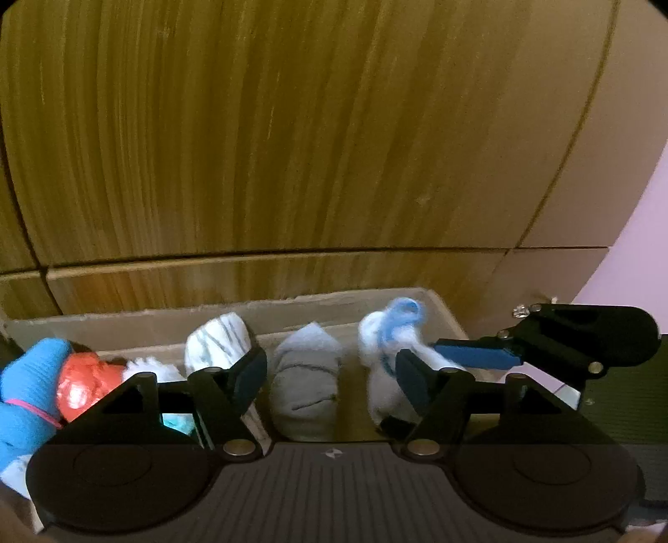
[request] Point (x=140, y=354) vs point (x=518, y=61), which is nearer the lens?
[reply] Point (x=518, y=61)
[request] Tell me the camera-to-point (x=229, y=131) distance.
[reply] Approximately 4.2 inches
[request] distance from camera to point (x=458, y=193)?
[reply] Approximately 6.8 inches
